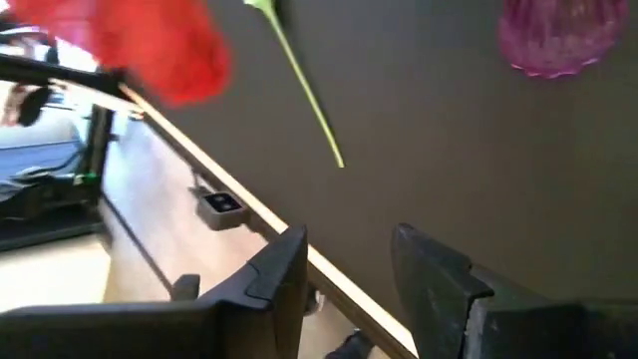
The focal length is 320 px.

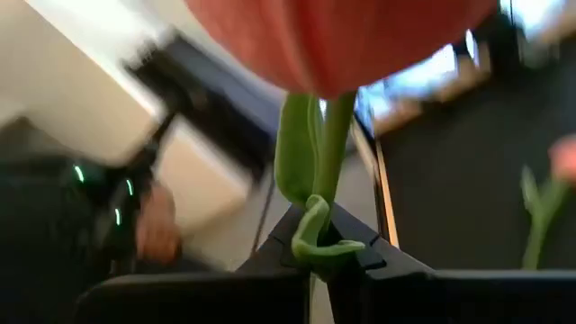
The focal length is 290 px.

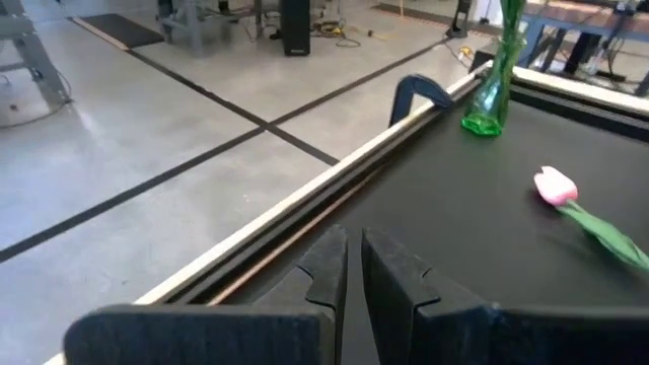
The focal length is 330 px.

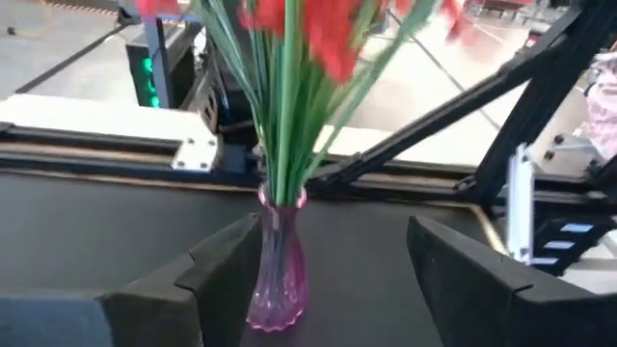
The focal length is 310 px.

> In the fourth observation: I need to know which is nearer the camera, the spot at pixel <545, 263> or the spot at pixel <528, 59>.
the spot at pixel <528, 59>
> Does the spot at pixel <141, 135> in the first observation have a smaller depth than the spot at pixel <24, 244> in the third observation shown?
no
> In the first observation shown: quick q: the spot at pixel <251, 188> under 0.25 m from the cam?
no
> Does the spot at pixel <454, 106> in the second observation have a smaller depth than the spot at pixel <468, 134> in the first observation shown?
no
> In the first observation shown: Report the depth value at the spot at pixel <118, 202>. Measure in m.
2.647 m
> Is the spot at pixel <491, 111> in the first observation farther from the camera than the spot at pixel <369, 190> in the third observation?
no
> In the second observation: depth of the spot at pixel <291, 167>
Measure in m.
0.099 m
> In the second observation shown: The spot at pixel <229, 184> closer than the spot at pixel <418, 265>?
no
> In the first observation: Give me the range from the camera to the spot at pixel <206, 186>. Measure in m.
0.477 m
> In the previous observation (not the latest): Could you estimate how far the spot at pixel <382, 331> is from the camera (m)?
0.079 m
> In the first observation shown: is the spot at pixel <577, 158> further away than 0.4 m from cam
no
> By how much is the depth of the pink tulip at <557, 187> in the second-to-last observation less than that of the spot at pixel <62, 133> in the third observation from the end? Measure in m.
2.298 m
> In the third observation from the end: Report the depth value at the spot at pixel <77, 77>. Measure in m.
2.457 m
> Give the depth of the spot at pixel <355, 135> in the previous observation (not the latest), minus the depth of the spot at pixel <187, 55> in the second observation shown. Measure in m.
-0.953 m
